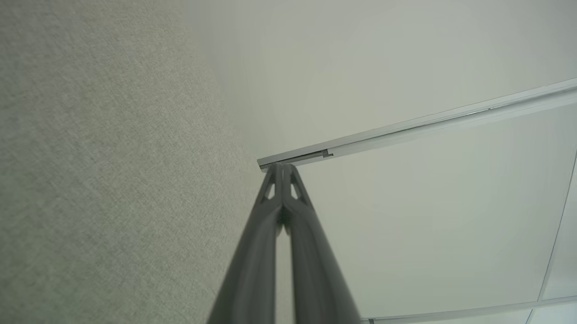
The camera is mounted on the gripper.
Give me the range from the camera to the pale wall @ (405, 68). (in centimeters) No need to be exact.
approximately 59 centimeters

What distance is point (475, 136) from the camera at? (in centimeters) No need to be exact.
approximately 61 centimeters

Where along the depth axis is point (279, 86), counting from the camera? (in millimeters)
approximately 650 millimeters

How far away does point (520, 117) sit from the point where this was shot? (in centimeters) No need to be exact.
approximately 57 centimeters

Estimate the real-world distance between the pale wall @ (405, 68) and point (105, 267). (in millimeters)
approximately 704 millimeters

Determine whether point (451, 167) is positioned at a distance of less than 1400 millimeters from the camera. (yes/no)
yes

